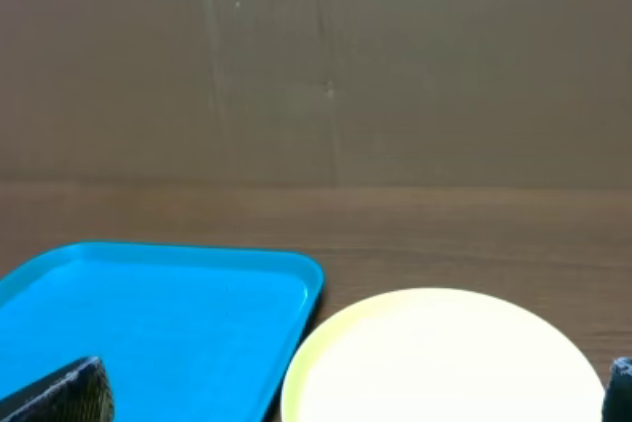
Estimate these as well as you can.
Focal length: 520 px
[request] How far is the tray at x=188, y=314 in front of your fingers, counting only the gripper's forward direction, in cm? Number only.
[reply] 27.5
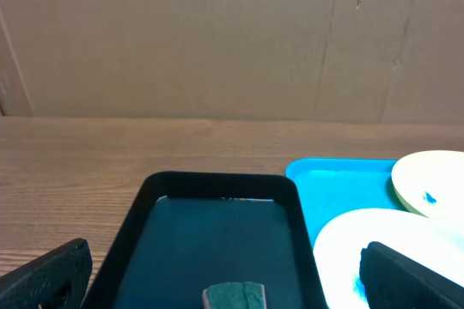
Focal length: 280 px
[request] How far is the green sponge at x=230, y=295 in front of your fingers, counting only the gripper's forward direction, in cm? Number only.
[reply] 8.2
